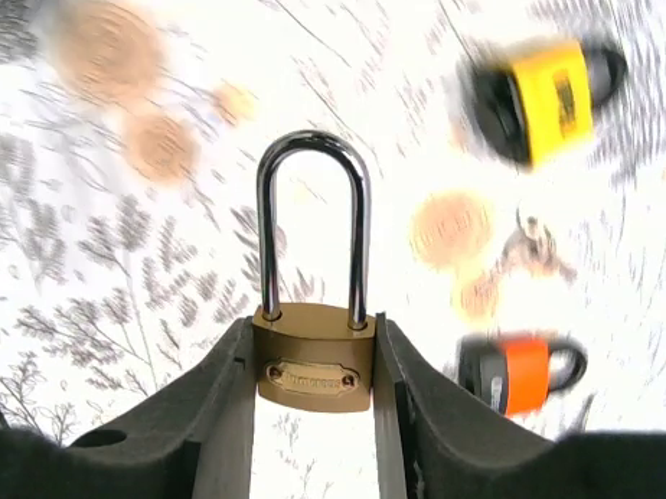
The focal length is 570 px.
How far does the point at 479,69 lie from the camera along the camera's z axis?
0.251m

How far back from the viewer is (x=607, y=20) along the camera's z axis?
258mm

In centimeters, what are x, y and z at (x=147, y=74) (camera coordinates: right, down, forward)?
(-7.6, -7.1, 23.0)

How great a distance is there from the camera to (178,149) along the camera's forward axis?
24.2 centimetres

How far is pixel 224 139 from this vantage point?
244 mm

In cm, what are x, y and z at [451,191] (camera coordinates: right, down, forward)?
(5.7, -2.8, 27.3)

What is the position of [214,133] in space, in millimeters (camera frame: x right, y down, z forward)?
(-51, -50, 243)

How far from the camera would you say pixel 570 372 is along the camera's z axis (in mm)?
318

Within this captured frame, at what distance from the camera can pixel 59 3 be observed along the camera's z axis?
8.48 inches

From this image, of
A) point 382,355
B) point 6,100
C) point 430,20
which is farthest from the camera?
point 430,20

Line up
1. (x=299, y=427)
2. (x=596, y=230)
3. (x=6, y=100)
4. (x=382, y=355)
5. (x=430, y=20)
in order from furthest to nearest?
(x=596, y=230) > (x=430, y=20) > (x=6, y=100) > (x=382, y=355) > (x=299, y=427)

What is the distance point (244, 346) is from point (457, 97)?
18.1cm

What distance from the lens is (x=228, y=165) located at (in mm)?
248

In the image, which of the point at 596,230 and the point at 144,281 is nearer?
the point at 144,281

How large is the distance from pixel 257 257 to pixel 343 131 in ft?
0.230

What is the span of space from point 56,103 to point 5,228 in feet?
0.195

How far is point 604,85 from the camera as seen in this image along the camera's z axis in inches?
10.23

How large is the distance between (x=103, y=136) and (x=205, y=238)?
0.061 metres

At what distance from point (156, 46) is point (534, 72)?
15.3 cm

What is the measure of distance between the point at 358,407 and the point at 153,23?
0.193 metres

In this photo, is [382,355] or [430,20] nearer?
[382,355]

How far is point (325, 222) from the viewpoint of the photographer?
0.872 ft

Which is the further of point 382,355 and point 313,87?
point 313,87
